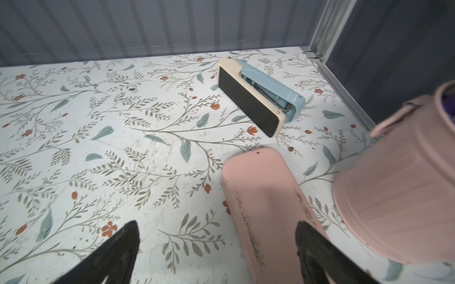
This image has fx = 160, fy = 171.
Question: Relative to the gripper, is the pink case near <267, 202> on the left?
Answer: no

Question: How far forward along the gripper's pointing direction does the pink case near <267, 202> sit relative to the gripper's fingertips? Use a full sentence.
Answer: Measured along the approach axis, the fingertips are short of the pink case near <267, 202> by 0.046 m.

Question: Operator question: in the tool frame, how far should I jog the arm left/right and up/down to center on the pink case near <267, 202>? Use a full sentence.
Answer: To line the gripper up with the pink case near <267, 202> in its own frame, it should move 0.043 m right and 0.027 m down.

